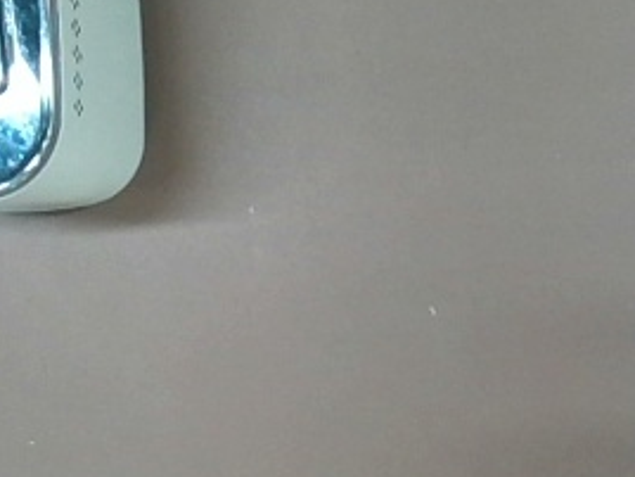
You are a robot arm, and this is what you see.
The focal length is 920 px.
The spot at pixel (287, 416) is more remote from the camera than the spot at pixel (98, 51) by 4.1 inches.
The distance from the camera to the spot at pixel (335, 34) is 24.6 inches.
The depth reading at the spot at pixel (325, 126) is 24.6 inches.
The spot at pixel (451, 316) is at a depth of 24.4 inches.
